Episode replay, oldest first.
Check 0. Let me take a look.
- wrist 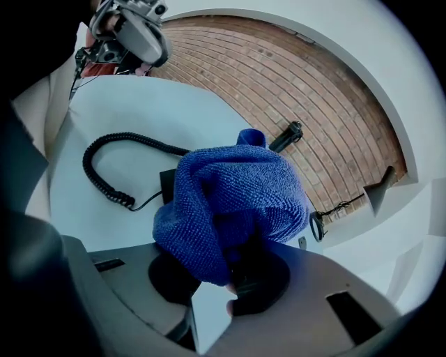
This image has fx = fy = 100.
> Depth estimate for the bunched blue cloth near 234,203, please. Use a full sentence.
The estimated depth of the bunched blue cloth near 234,203 from the camera is 6.6 cm.
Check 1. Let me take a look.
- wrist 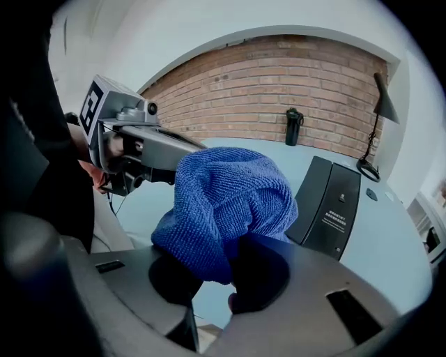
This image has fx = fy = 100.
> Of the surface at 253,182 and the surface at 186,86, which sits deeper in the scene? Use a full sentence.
Of the surface at 253,182 and the surface at 186,86, the one with the larger depth is the surface at 186,86.
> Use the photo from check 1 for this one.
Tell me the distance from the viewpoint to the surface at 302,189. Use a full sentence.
The estimated depth of the surface at 302,189 from the camera is 17.6 cm.
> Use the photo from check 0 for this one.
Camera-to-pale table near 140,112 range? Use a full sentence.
The estimated depth of the pale table near 140,112 from the camera is 21.0 cm.
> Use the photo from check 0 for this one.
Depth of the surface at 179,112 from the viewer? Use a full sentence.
The image puts the surface at 179,112 at a depth of 29.7 cm.
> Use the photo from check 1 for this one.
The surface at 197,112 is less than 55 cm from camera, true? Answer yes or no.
no
